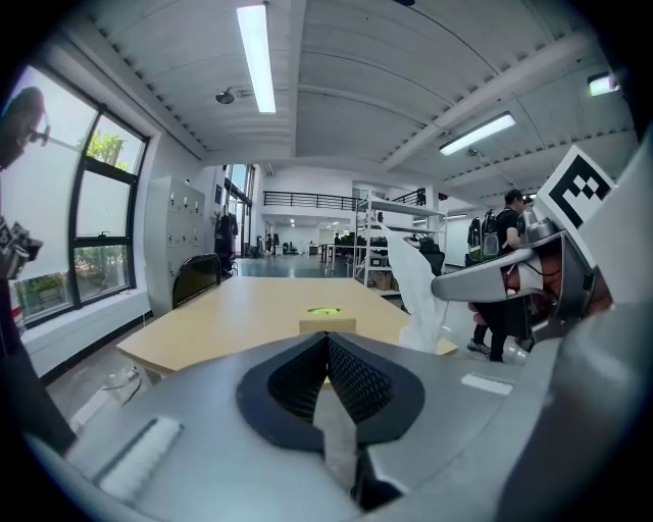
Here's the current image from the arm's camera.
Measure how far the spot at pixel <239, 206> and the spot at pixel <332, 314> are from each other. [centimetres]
486.0 centimetres
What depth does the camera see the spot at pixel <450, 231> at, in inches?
194.3 inches
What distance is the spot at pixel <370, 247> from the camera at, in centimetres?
242.4 centimetres
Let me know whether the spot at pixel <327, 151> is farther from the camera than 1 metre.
yes
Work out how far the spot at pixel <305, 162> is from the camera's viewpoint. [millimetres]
2556 millimetres
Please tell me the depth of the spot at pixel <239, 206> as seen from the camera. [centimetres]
411.3 centimetres
